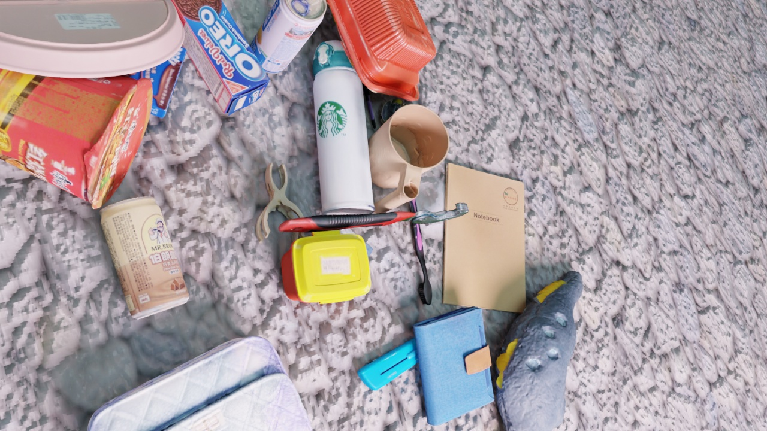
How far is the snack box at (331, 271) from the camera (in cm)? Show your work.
Edge pixels: (281, 266), (369, 267)
True span across the line of sight ~ 10.3 cm
Span in pixels = sqrt((369 - 281)**2 + (267 - 266)**2) = 88 px
Focal length ~ 550 px
Depth = focal length * true span / span in pixels = 550 * 10.3 / 88 = 64.4 cm
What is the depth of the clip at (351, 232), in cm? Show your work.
Edge pixels: (340, 229), (370, 255)
True span across the line of sight ~ 5.1 cm
Span in pixels = sqrt((370 - 340)**2 + (255 - 229)**2) = 40 px
Depth = focal length * true span / span in pixels = 550 * 5.1 / 40 = 70.1 cm
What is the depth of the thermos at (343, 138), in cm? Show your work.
Edge pixels: (334, 40), (348, 212)
True span across the line of sight ~ 22.1 cm
Span in pixels = sqrt((348 - 334)**2 + (212 - 40)**2) = 173 px
Depth = focal length * true span / span in pixels = 550 * 22.1 / 173 = 70.3 cm
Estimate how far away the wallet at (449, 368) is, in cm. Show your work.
Edge pixels: (445, 313), (460, 416)
True span across the line of sight ~ 13.5 cm
Span in pixels = sqrt((460 - 445)**2 + (416 - 313)**2) = 104 px
Depth = focal length * true span / span in pixels = 550 * 13.5 / 104 = 71.4 cm
